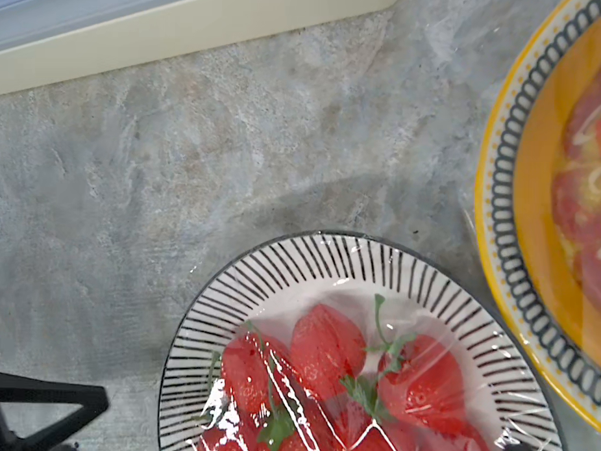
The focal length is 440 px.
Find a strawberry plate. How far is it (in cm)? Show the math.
Pixel: (349, 393)
Edge pixels: (158, 420), (555, 420)
Size in the image = 555 − 158 = 397 px
Real size ≈ 20.2 cm
Distance = focal length × real size / size in the image = 440 × 20.2 / 397 = 22.4 cm
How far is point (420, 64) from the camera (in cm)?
24.0
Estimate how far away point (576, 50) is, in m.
0.189
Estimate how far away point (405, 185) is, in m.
0.241
